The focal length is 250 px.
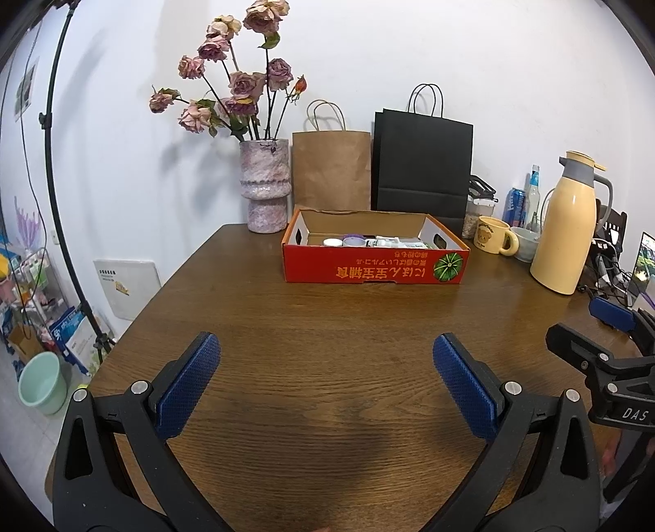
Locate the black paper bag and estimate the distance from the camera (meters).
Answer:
(421, 161), 0.551 meters

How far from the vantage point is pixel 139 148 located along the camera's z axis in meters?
0.61

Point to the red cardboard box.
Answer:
(374,270)

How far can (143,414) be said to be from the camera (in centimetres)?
4.8

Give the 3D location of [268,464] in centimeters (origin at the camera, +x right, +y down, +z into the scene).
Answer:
(-4.8, 17.2, 15.6)

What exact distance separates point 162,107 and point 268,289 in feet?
1.73

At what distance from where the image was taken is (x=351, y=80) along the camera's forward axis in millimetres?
550

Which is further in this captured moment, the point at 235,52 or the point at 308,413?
the point at 235,52

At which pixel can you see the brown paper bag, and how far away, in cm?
(331, 170), 60.7 cm

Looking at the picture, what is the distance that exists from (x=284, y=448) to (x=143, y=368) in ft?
0.65

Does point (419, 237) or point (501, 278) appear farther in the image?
point (419, 237)

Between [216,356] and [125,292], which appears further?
[125,292]

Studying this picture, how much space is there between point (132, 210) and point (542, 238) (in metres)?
1.23

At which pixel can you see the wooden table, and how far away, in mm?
[327, 348], 289 mm

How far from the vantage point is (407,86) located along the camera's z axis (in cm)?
55.0

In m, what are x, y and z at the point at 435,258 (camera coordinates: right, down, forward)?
(0.186, -0.001, 0.398)

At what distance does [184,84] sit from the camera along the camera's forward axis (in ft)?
1.75

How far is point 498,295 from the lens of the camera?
0.39 meters

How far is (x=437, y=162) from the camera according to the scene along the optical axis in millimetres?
549

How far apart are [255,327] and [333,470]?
8.18 inches

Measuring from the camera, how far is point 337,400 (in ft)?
0.73
